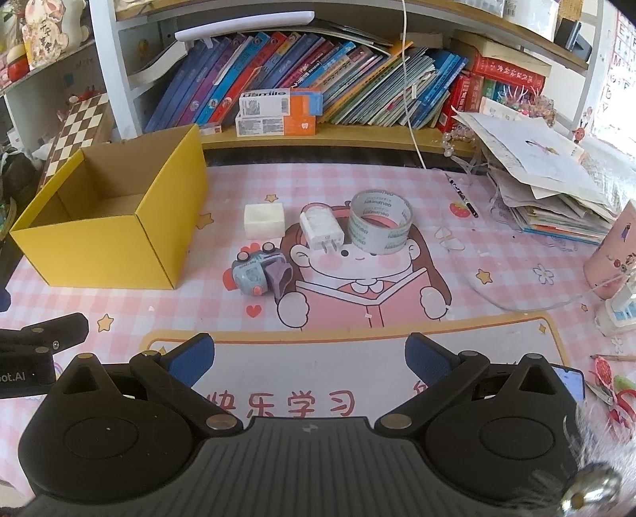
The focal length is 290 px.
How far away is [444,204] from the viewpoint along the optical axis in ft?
1.46

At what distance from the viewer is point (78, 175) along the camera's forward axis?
0.38 meters

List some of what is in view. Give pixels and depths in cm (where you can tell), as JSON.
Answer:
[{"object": "clear tape roll", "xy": [381, 226]}, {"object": "small grey toy", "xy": [260, 274], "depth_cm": 30.6}, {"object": "white block", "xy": [264, 220], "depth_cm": 37.0}, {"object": "empty yellow cardboard box", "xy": [107, 246], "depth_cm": 27.1}, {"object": "white charger plug", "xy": [321, 230], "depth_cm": 36.1}, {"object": "pink container", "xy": [612, 254]}]

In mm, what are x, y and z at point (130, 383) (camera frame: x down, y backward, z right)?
(38, -76, -56)

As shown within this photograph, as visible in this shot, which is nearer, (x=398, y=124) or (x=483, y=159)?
(x=483, y=159)

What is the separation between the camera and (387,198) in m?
0.40

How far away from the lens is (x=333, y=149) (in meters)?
0.58

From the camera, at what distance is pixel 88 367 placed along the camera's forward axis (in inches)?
2.73

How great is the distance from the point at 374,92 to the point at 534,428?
584mm

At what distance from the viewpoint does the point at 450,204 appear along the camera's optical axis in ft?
1.46

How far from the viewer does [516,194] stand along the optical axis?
14.93 inches

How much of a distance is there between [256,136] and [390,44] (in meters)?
0.33

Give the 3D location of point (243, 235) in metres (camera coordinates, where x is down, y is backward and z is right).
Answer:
(-0.040, -0.393, -0.085)

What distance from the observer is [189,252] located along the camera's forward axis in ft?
1.22

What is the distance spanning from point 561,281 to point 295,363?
42.5 cm

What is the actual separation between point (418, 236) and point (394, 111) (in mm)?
296

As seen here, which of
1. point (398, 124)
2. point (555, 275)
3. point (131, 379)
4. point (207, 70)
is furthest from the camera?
point (398, 124)

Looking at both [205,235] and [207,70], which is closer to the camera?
[205,235]
